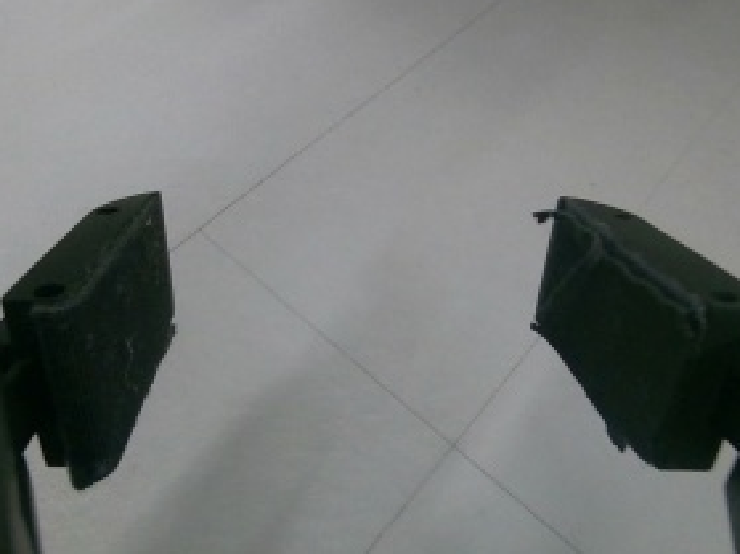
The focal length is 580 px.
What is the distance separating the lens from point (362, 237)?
0.562ft

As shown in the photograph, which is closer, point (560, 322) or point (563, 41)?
point (560, 322)

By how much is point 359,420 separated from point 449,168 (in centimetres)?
8.8

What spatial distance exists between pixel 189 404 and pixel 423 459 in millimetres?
59

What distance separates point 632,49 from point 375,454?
18.8cm

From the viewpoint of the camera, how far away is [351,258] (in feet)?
0.55

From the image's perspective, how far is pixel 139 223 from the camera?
0.10 metres

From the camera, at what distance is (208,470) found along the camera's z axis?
13.1 cm

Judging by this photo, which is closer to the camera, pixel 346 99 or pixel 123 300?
pixel 123 300

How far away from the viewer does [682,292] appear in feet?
0.27

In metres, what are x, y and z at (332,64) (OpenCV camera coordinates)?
(-0.014, -0.077, 0.210)

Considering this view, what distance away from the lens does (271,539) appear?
12.5 cm

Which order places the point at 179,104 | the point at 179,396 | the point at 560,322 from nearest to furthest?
the point at 560,322 → the point at 179,396 → the point at 179,104

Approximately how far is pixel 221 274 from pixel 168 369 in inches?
1.23

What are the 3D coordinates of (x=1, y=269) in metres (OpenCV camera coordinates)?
(-0.104, -0.002, 0.153)

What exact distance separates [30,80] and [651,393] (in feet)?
0.69

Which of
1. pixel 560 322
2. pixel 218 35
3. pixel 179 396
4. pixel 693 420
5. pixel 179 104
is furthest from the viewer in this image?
pixel 218 35

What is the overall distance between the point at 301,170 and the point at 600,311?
11.1cm

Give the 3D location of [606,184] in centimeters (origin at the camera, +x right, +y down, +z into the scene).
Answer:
(7.5, -3.0, 19.2)

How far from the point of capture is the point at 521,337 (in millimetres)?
159

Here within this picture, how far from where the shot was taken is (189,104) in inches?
7.61

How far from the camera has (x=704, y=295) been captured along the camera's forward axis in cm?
7.9

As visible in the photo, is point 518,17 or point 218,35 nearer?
point 218,35
